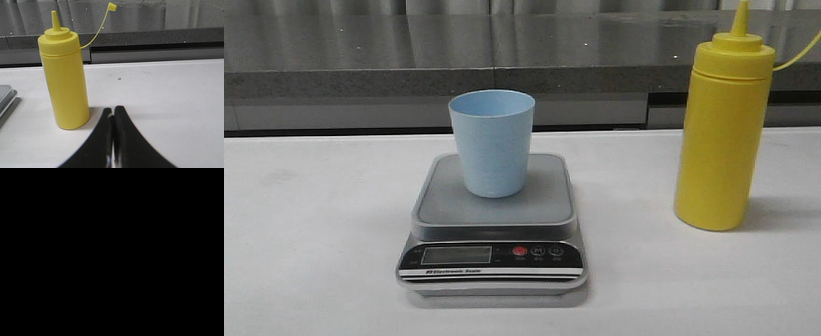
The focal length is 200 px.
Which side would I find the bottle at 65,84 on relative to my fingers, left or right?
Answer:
left
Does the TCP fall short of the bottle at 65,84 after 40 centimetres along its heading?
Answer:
No.
